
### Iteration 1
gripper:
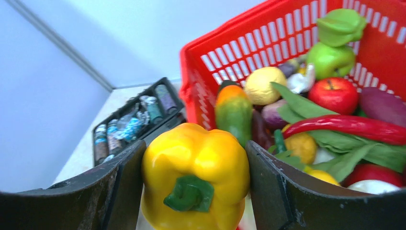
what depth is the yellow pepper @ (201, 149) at 12.3 centimeters or so.
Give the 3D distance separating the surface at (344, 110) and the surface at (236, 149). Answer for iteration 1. About 30.0 centimeters.
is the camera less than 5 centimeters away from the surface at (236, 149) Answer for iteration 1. No.

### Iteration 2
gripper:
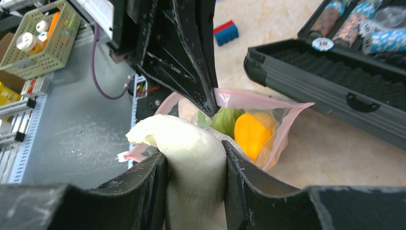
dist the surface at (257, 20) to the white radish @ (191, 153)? Somewhere around 58.2 centimeters.
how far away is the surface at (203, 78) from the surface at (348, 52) It comes to 38.0 centimeters.
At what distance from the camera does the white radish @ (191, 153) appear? Depth: 10.1 centimeters.
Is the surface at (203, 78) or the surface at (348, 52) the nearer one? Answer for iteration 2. The surface at (203, 78).
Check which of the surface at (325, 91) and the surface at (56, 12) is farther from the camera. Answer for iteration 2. The surface at (56, 12) is deeper.
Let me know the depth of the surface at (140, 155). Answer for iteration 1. Depth: 12.6 centimeters.
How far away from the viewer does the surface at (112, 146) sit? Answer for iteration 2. 53.3 centimeters from the camera.
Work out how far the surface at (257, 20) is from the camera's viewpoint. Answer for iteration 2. 58.0 centimeters or so.
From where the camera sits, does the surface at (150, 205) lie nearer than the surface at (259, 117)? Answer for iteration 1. Yes.
